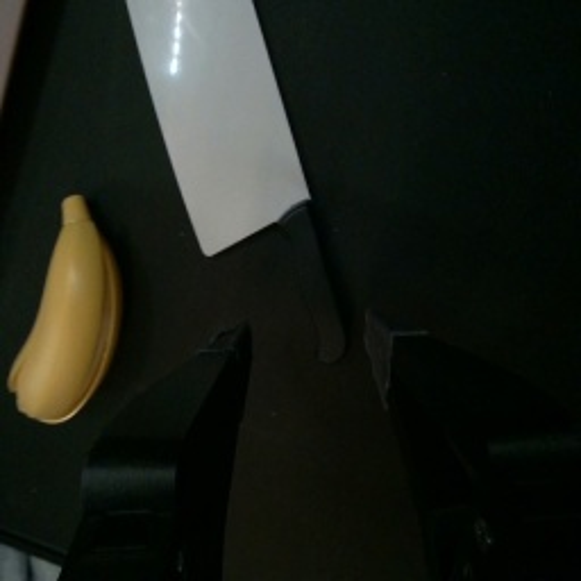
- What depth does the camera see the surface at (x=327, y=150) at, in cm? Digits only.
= 14.6
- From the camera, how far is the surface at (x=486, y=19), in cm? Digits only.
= 12.7
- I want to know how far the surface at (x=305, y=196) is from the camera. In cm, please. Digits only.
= 15.0
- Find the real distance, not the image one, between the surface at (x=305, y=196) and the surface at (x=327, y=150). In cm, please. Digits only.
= 1.7
